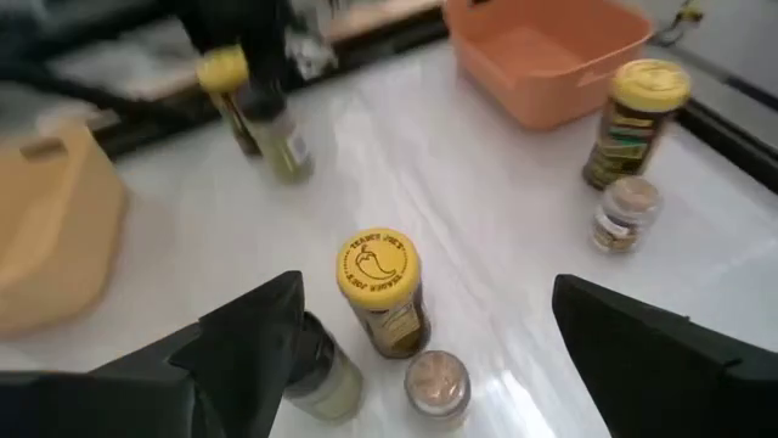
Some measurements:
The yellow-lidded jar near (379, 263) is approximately 4 centimeters in width.
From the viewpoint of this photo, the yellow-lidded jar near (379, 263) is 22 centimeters away.
